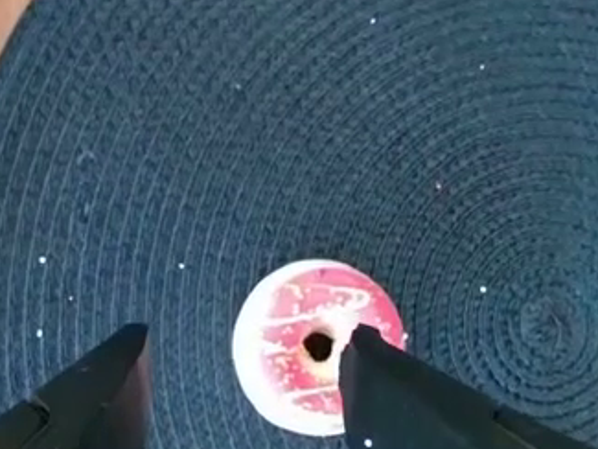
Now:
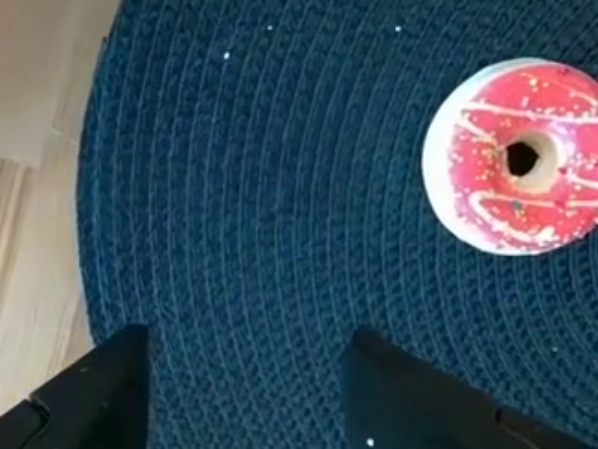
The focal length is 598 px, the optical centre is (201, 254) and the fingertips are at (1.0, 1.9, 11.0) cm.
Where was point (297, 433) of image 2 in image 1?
out of view
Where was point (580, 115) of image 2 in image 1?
[345, 304]
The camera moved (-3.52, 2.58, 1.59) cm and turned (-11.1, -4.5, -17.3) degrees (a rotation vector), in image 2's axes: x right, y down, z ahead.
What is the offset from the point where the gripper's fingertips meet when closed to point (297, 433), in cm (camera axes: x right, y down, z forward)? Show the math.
In image 1: out of view, so can't triangulate
Depth by eye ≈ 16.7 cm
Right of the camera = (x - centre x) * depth / focal length = (297 - 201) * 16.7 / 598 = 2.7 cm
Down from the camera = (y - centre y) * depth / focal length = (433 - 254) * 16.7 / 598 = 5.0 cm
From the fingertips = (right, down, depth) - fingertips = (2.7, 5.0, 16.7) - (1.0, 1.9, 11.0) = (1.7, 3.1, 5.7) cm
Would the fingertips close on that exact spot? no
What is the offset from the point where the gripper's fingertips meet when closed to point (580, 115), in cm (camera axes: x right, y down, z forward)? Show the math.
In image 1: (345, 304)
Lens distortion: small
With the camera's turn undone = (345, 304) rotated by (11.1, 4.5, 17.3) degrees = (390, 238)
Parallax in x = 390 - 580 = -190 px
Pixels from centre = 390 - 201 = 189 px
Depth = (focal length * move right - pixels from centre * move ahead) / parallax = (598 * (-3.52) - 189 * 1.59) / (-190) = (-2104.96 - 300.51) / (-190) = -2405.47 / (-190) = 12.7 cm
Right of the camera = (x - centre x) * depth / focal length = (580 - 201) * 12.7 / 598 = 8.0 cm
Down from the camera = (y - centre y) * depth / focal length = (115 - 254) * 12.7 / 598 = -3.0 cm
From the fingertips = (right, down, depth) - fingertips = (8.0, -3.0, 12.7) - (1.0, 1.9, 11.0) = (7.0, -4.9, 1.7) cm
Would the fingertips close on that exact spot? no
